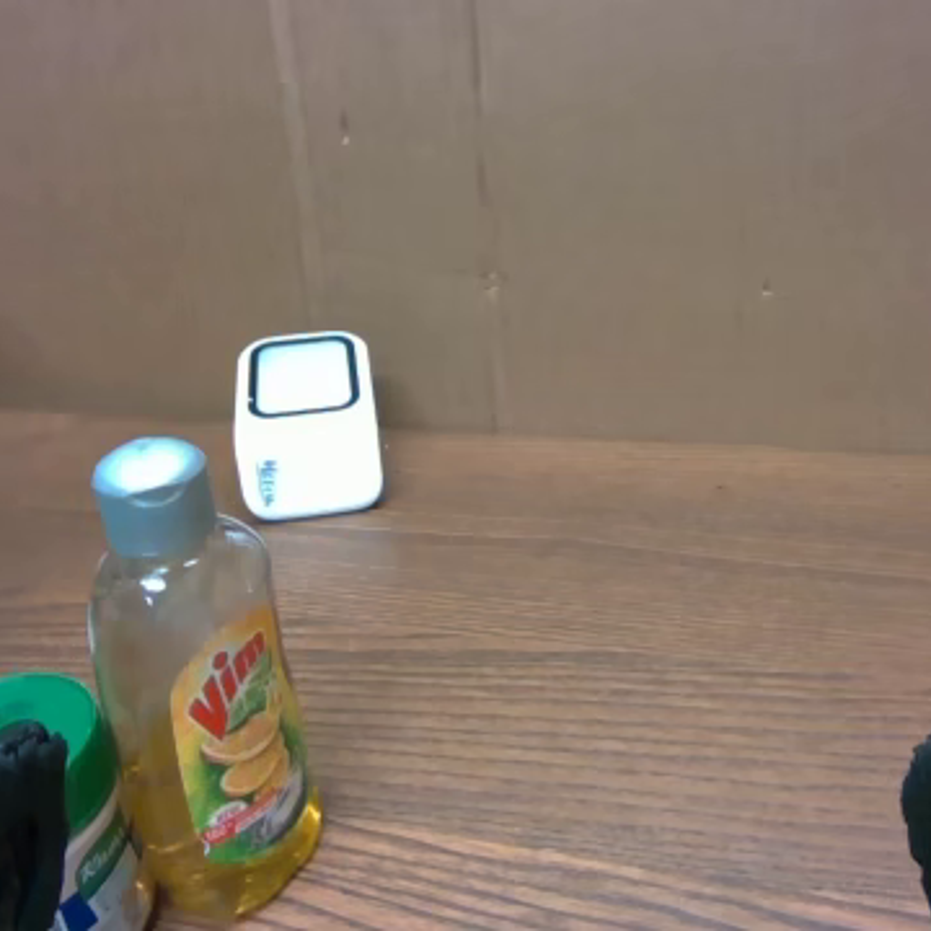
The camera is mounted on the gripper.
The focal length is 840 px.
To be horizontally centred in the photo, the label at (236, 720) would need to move right.
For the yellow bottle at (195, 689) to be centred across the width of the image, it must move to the right.
